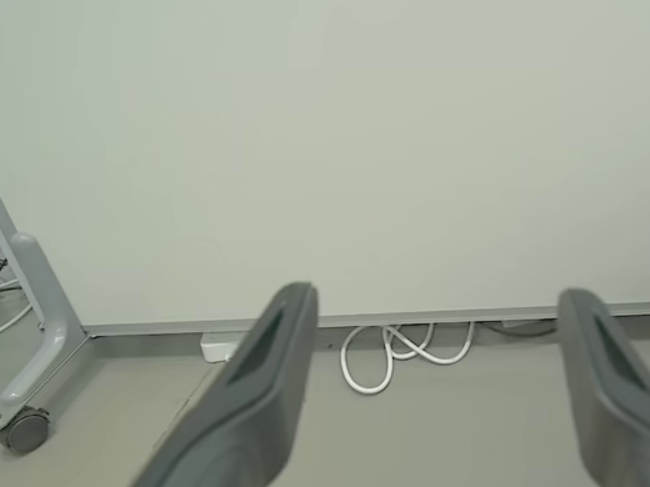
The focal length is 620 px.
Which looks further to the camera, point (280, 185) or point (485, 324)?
point (485, 324)

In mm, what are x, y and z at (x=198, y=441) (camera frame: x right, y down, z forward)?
(-15, 24, 76)

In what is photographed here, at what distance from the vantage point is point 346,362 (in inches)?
35.94

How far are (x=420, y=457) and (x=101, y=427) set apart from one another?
46.7 centimetres

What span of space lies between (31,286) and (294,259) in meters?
0.407

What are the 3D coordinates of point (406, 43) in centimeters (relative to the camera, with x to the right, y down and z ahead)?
(9.0, -22.0, 67.5)

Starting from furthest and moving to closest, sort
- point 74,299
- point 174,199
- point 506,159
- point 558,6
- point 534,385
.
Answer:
1. point 74,299
2. point 174,199
3. point 534,385
4. point 506,159
5. point 558,6

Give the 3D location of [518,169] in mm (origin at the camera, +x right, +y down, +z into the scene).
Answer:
(230, -90, 710)

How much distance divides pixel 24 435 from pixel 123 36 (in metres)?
0.549

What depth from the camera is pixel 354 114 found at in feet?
2.405

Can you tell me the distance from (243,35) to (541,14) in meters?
0.330

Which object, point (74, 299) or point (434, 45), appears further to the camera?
point (74, 299)

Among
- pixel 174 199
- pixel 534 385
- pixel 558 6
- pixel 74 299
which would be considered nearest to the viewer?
pixel 558 6

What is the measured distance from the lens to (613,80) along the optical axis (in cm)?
63.1

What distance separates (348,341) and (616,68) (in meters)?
0.552

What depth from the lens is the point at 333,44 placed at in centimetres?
70.0

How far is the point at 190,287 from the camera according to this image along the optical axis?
0.935 m

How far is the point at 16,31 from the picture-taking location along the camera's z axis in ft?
2.614

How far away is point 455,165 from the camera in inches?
28.76

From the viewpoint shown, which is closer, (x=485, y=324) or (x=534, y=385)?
(x=534, y=385)

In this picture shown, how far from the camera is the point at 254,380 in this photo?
0.274ft

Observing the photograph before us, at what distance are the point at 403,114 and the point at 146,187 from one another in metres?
0.361

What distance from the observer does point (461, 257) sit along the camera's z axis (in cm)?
79.2
